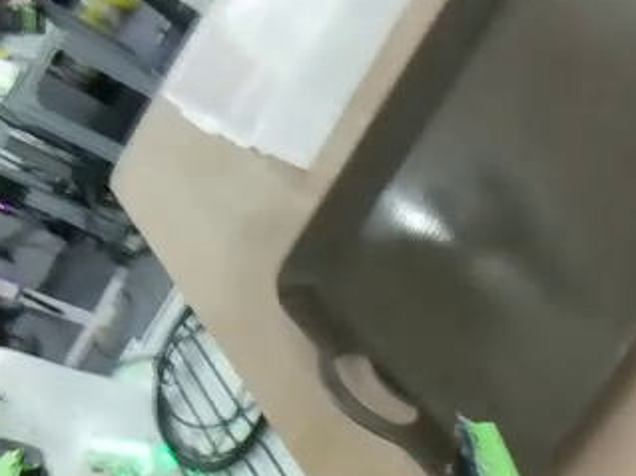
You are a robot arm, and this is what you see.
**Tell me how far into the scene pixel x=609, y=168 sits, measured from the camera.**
16.7 in

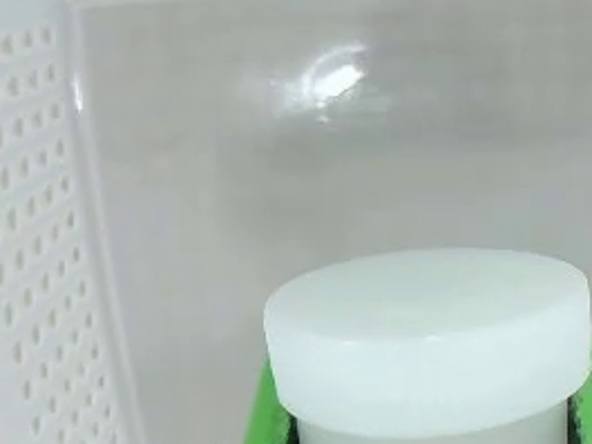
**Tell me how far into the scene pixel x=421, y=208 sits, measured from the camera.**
10.2 in

